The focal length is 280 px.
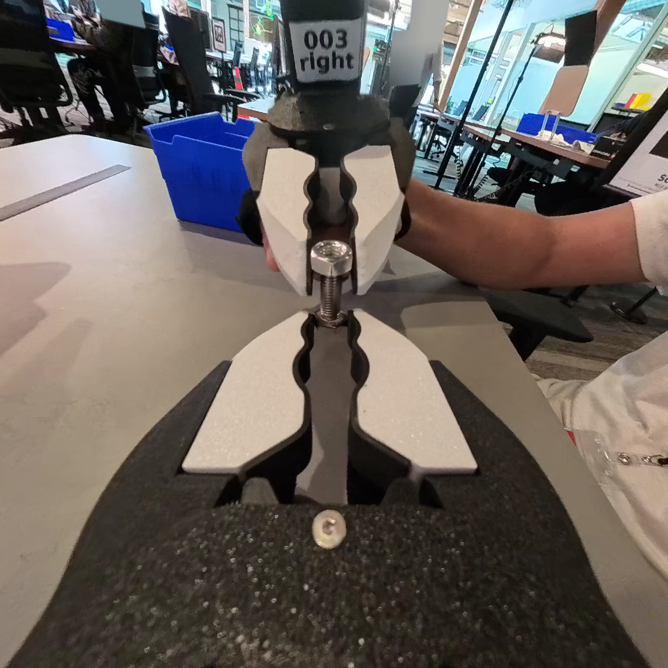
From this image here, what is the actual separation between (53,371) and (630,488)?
510 millimetres

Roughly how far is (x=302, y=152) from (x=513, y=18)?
24.344 ft

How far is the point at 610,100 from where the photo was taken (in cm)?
359.6

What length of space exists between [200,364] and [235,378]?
15.2cm

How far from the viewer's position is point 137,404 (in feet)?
0.61

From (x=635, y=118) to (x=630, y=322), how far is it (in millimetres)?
1327

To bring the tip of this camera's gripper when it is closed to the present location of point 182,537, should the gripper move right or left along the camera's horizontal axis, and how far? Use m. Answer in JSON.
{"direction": "left", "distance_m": 0.025}

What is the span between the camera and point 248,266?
33.2cm

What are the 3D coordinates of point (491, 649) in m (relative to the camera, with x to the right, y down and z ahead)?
(0.021, 0.042, 0.037)

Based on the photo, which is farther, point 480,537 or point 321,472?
point 321,472

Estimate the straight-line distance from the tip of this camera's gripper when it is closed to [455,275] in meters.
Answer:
0.28

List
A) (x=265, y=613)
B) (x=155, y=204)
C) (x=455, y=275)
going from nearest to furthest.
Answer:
1. (x=265, y=613)
2. (x=455, y=275)
3. (x=155, y=204)

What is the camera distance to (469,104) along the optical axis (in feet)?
9.08

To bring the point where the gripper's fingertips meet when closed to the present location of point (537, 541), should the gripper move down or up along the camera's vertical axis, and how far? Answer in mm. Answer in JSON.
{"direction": "down", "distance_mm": 47}

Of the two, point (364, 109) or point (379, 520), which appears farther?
point (364, 109)

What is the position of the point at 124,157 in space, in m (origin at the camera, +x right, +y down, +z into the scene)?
(-0.393, -0.331, 0.525)

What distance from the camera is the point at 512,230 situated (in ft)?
1.05

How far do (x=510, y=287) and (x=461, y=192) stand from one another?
12.116 feet

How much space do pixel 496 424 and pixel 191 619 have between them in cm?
7.2

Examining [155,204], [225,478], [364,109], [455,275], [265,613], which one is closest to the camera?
[265,613]

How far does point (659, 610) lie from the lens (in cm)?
15.4

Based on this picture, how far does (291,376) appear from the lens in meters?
0.09

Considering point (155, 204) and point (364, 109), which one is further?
point (155, 204)

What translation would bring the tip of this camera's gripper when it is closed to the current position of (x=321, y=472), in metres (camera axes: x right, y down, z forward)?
(-0.007, 0.097, 0.033)

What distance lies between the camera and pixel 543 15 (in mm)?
4178

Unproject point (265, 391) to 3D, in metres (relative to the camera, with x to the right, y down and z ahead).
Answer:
(-0.020, 0.017, 0.082)

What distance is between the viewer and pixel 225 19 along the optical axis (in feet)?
16.14
